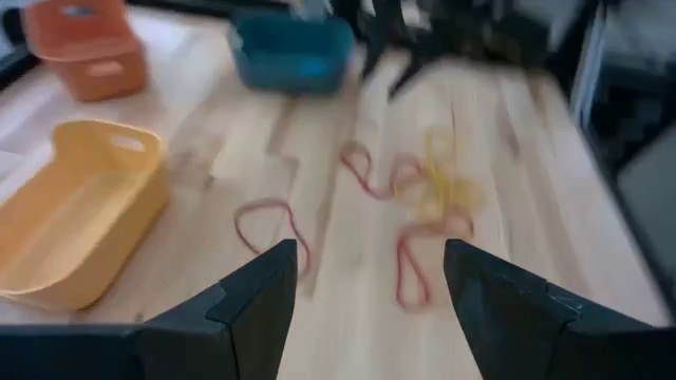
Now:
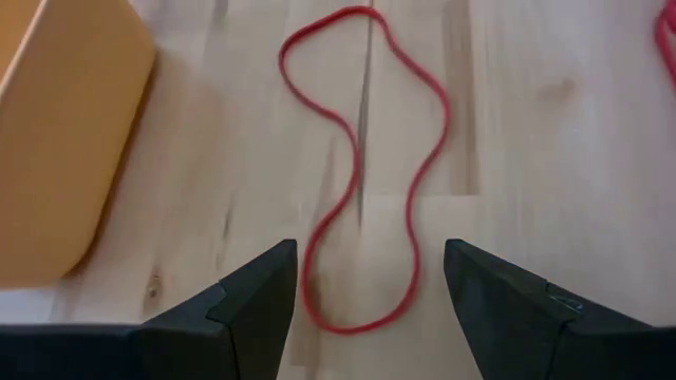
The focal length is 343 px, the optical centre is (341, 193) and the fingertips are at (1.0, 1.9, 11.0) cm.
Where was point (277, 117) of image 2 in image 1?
[227, 247]
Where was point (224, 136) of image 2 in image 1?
[197, 251]
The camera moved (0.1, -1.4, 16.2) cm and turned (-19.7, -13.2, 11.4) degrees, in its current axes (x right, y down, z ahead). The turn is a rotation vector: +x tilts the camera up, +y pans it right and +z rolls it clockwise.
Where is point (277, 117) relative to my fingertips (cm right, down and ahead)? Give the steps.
Same point in image 1: (227, 247)
Lens distortion: small
Corrected for the turn = (227, 247) rotated by (19.7, 13.2, -11.4) degrees = (311, 141)
Parallax in x = 311 - 277 = 34 px
Pixels from centre = 311 - 341 = -30 px
Depth = (focal length × move right - pixels from centre × move ahead) / parallax = (343 × 0.1 - (-30) × 16.2) / 34 = (34.3 - (-486)) / 34 = 520.3 / 34 = 15.3 cm
Right of the camera = (x - centre x) × depth / focal length = (277 - 341) × 15.3 / 343 = -2.9 cm
Down from the camera = (y - centre y) × depth / focal length = (117 - 193) × 15.3 / 343 = -3.4 cm
Offset = (right, down, depth) - fingertips = (-2.9, -3.4, 15.3) - (1.0, 1.9, 11.0) = (-3.9, -5.3, 4.3) cm
Between the fingers? no
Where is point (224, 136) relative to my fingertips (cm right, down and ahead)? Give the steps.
Same point in image 1: (197, 251)
Lens distortion: small
Corrected for the turn = (197, 251) rotated by (19.7, 13.2, -11.4) degrees = (286, 150)
Parallax in x = 286 - 224 = 62 px
Pixels from centre = 286 - 341 = -55 px
Depth = (focal length × move right - pixels from centre × move ahead) / parallax = (343 × 0.1 - (-55) × 16.2) / 62 = (34.3 - (-891)) / 62 = 925.3 / 62 = 14.9 cm
Right of the camera = (x - centre x) × depth / focal length = (224 - 341) × 14.9 / 343 = -5.1 cm
Down from the camera = (y - centre y) × depth / focal length = (136 - 193) × 14.9 / 343 = -2.5 cm
Offset = (right, down, depth) - fingertips = (-5.1, -2.5, 14.9) - (1.0, 1.9, 11.0) = (-6.1, -4.4, 3.9) cm
Between the fingers? no
